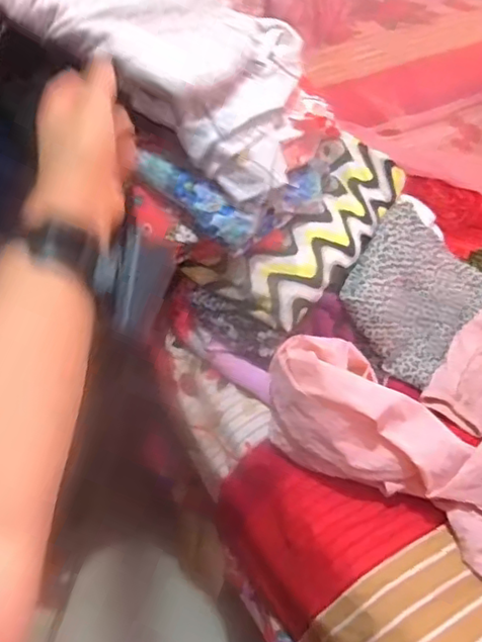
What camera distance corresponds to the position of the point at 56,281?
349 millimetres

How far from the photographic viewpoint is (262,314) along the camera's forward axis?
2.199 ft

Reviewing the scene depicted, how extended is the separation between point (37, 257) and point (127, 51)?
0.324 meters

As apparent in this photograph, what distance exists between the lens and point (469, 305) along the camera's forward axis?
30.25 inches

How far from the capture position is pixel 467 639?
54.5 cm

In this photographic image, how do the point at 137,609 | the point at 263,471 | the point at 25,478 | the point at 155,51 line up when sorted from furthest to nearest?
the point at 137,609 > the point at 263,471 > the point at 155,51 > the point at 25,478

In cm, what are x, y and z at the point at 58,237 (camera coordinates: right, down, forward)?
(-10.8, -4.9, 35.5)

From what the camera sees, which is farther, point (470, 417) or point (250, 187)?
point (470, 417)

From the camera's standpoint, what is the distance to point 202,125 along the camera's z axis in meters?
0.587

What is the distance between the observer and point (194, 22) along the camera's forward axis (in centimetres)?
60.0

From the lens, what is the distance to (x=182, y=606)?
93.2 cm

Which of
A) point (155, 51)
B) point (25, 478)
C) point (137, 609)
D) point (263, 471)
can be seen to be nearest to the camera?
point (25, 478)

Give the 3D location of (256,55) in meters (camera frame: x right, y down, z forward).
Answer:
(0.014, -0.263, 0.606)

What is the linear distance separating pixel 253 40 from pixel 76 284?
36.1 centimetres

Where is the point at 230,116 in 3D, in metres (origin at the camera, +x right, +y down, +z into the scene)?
(-0.012, -0.208, 0.621)

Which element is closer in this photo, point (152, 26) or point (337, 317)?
point (152, 26)

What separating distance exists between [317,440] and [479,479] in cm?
15.6

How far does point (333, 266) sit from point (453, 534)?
0.976 ft

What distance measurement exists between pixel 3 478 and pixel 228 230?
0.397m

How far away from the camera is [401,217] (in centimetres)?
75.6

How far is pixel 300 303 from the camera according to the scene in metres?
0.652

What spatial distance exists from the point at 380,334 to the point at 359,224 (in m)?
0.136

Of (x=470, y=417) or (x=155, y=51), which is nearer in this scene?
(x=155, y=51)
